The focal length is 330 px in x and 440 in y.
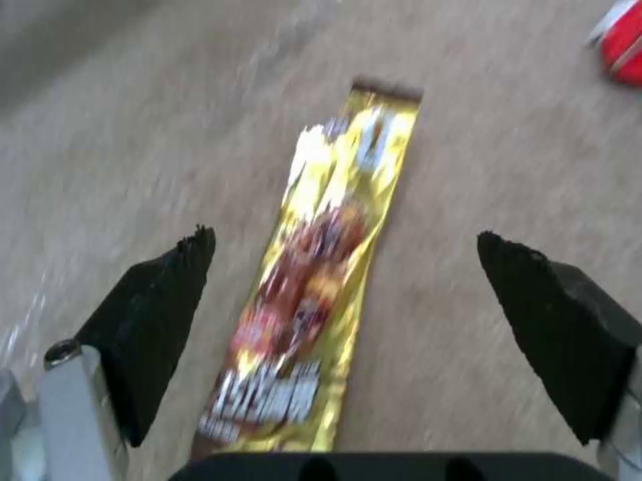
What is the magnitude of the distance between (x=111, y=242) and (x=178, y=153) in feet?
0.241

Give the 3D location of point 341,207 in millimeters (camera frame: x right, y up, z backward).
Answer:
(13, 17, -208)

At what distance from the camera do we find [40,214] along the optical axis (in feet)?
0.830

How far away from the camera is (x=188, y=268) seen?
10.2 cm

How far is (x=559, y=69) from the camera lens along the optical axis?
27.8cm

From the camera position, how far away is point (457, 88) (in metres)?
0.277

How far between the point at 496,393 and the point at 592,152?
16.7 centimetres

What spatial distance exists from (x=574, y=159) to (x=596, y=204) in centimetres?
3.1

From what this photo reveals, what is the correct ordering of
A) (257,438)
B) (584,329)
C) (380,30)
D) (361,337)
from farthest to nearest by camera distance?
(380,30) > (361,337) > (257,438) > (584,329)

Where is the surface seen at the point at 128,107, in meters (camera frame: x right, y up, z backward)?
(-0.179, 0.093, -0.297)

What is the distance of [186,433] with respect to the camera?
178mm

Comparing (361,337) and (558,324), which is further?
(361,337)

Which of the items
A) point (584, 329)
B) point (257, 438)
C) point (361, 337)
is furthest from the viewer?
point (361, 337)

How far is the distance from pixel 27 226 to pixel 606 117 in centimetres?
45.6

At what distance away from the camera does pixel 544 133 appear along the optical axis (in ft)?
0.817

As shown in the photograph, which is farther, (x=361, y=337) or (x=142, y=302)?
(x=361, y=337)

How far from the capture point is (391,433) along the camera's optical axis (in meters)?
0.171

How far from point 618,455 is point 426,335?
121mm

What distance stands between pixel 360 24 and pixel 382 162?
0.171m

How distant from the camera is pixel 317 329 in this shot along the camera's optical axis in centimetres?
18.3

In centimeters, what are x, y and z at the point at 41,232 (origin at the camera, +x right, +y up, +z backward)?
(-21.4, 0.5, -24.6)

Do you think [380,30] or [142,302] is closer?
[142,302]

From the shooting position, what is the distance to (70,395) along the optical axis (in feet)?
0.199
